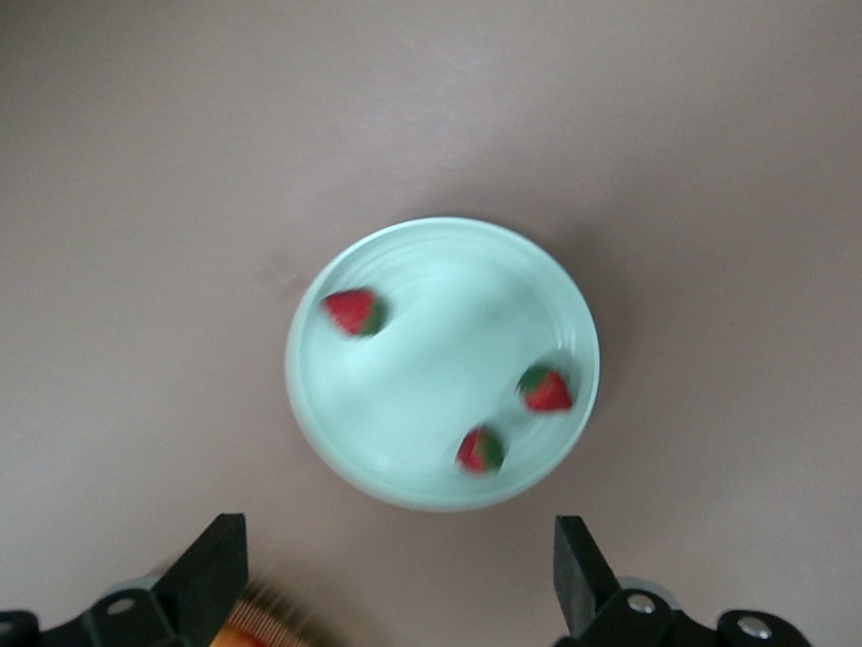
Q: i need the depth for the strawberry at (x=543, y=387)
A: It's 338 millimeters away.
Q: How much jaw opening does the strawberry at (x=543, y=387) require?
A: Around 30 millimeters across.
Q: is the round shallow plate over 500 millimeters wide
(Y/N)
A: N
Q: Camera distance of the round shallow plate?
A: Roughly 345 millimeters from the viewpoint.
